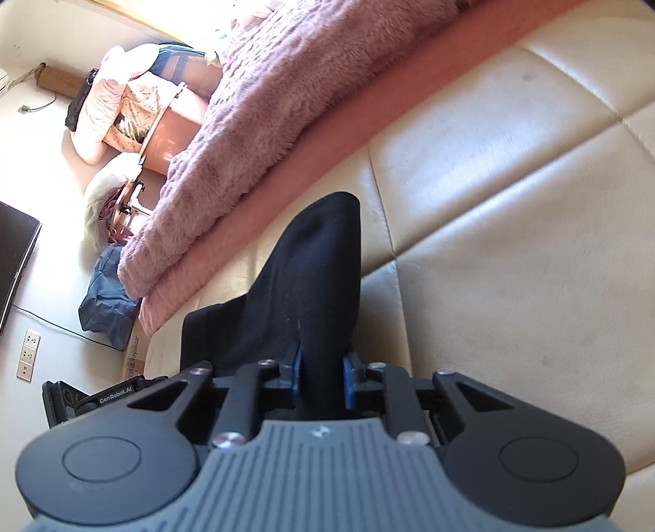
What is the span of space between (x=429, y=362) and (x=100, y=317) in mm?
1505

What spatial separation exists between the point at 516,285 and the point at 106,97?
1.992 m

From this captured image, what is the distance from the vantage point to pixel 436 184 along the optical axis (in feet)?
0.714

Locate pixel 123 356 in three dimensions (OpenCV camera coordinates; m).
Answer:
(-1.013, 0.440, 1.260)

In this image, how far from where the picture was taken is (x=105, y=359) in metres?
1.224

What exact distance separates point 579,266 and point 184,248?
577 mm

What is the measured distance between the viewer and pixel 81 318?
1107mm

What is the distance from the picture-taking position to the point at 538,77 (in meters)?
0.165

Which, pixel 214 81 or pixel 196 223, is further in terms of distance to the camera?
pixel 214 81

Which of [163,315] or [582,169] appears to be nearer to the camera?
[582,169]

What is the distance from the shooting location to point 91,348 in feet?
3.924

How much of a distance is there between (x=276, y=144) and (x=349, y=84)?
0.120 metres

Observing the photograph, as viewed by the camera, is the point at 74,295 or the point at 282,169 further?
the point at 74,295

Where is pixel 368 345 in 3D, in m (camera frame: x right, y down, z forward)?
(0.029, 0.056, 0.214)

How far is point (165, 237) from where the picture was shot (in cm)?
52.8

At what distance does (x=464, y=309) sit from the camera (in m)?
0.169

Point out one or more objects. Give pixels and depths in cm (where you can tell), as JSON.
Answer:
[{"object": "dark screen", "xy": [11, 262]}, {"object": "cushion", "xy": [514, 245], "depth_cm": 15.7}]

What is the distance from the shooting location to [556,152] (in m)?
0.147
